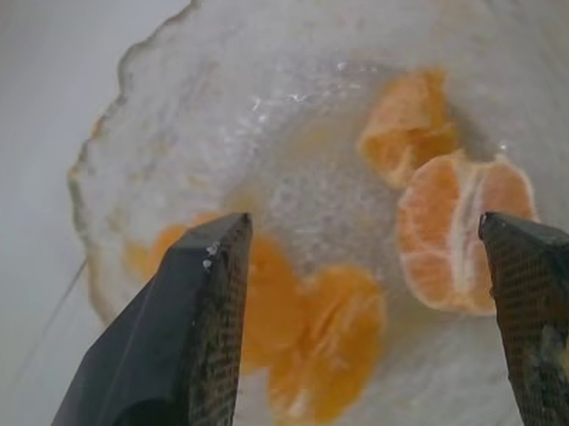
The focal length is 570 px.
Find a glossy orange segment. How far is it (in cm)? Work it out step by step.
Position in the image: (322, 375)
Opposite edges: (301, 342), (374, 369)
Span in the image = sqrt((374 - 301)^2 + (369 - 342)^2) = 78 px
True span ≈ 2.7 cm
Depth = focal length * true span / span in the image = 570 * 2.7 / 78 = 19.7 cm
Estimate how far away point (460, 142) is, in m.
0.215
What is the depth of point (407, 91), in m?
0.217
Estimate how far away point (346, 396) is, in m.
0.189
